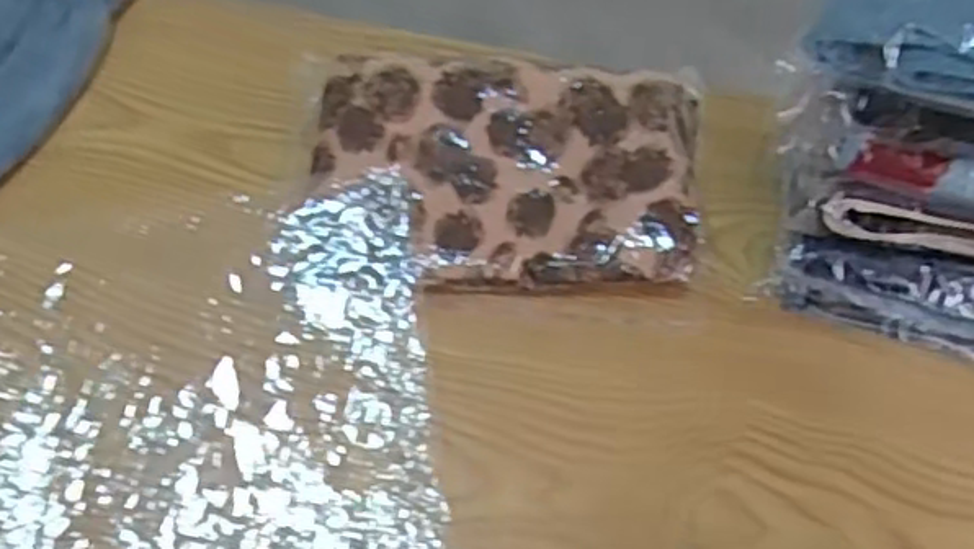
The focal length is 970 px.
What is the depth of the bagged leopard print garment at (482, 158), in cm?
63.8
